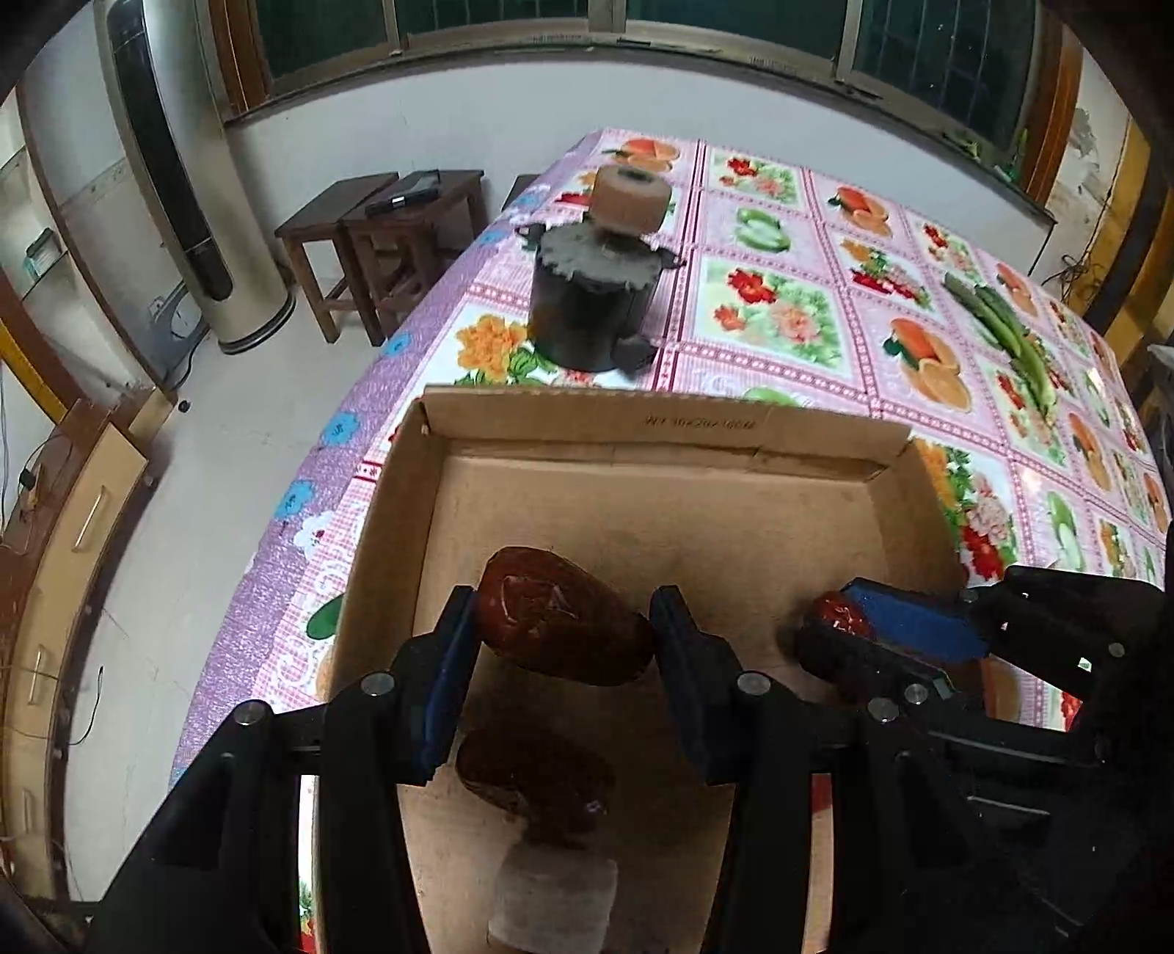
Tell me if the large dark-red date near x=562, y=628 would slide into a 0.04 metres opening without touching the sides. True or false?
True
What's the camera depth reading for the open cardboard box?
0.162 metres
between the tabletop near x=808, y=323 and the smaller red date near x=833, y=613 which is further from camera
The tabletop
